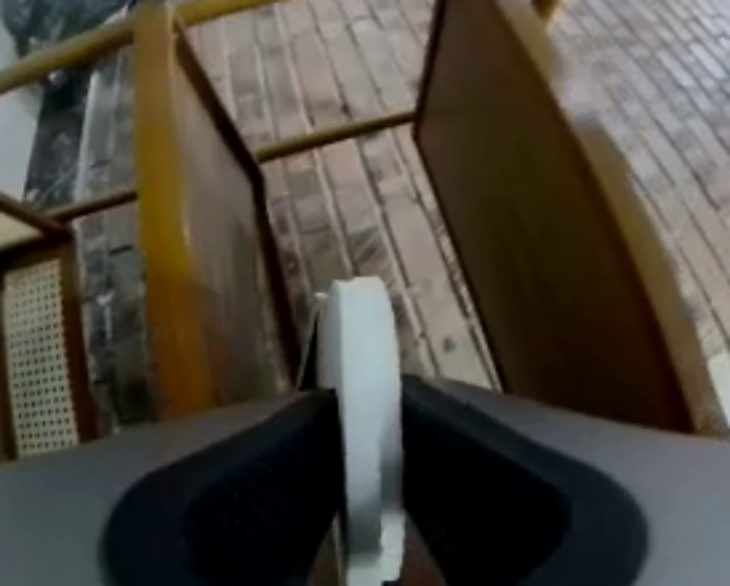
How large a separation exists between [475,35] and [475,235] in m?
0.187

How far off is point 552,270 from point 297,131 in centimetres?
49.8

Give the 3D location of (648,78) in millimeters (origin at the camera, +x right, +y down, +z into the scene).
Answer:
(571, -391, 618)

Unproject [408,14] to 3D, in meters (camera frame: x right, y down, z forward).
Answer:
(0.092, -0.553, 0.675)

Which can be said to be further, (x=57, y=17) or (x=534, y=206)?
(x=57, y=17)

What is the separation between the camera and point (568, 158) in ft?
0.627

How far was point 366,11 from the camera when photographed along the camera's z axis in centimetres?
68.2

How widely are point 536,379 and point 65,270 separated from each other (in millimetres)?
633

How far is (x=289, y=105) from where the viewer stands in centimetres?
62.7

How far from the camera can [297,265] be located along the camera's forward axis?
561mm

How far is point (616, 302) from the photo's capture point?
194mm

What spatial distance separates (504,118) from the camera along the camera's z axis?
0.243 meters

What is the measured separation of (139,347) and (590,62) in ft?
3.007

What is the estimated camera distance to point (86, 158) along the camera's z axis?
0.599m

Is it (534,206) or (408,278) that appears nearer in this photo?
(534,206)

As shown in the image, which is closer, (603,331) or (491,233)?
(603,331)

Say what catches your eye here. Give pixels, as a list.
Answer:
- slipper (363, 419)

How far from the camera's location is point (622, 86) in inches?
24.22
